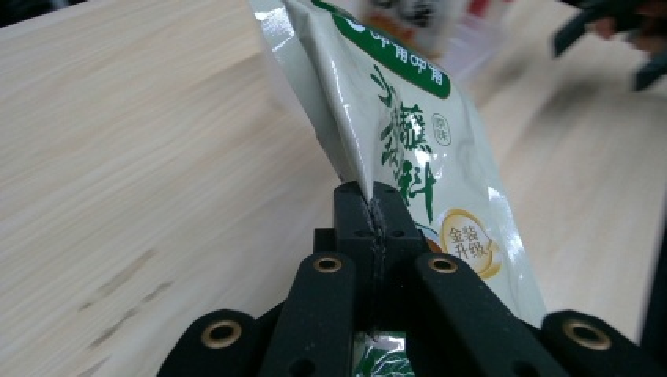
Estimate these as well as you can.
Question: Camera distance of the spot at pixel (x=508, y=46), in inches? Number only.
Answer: 16.9

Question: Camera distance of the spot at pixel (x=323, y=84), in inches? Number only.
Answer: 4.1

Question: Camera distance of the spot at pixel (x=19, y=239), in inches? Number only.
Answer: 8.8

